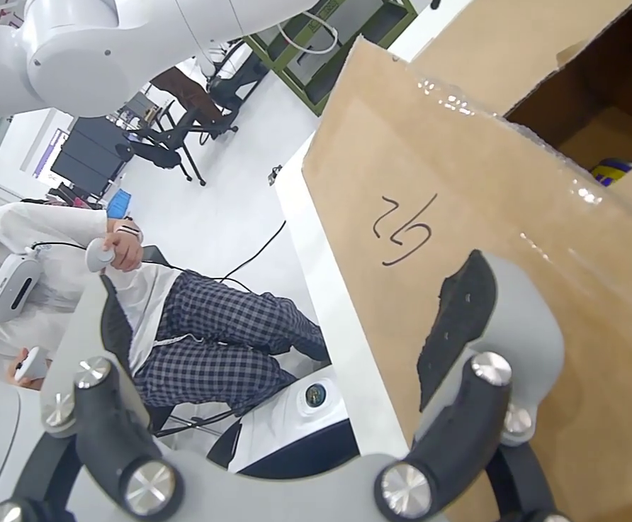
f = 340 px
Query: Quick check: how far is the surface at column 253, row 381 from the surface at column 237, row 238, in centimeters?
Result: approximately 130.2 centimeters
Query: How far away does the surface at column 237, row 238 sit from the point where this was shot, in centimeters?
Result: approximately 197.5 centimeters
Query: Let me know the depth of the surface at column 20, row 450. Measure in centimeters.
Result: approximately 25.2 centimeters
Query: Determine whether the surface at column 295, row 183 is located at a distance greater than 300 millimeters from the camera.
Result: yep
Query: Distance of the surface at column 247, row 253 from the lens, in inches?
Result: approximately 71.5 inches
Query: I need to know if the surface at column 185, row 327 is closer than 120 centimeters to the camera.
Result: yep
